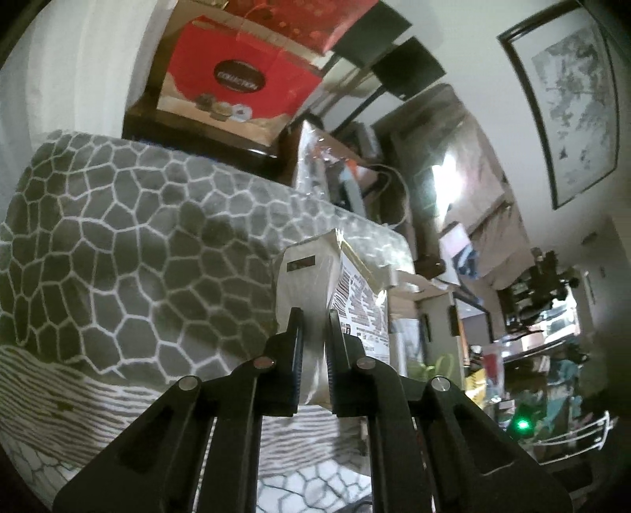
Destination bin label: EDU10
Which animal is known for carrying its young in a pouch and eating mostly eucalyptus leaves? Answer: The koala.
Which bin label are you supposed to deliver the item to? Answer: The item should go to the bin labelled EDU10.
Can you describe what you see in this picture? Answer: My black gripper is around a pale package with printed text, in front of a grey and white patterned blanket, in a cluttered room with a red bag and a framed picture on the wall.
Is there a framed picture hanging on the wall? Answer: Yes, there is.
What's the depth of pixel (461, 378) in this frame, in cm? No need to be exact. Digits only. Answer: 29
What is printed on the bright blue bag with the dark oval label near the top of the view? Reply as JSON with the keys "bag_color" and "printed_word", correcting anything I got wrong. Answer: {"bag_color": "red, not blue", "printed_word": "COLLECTION"}
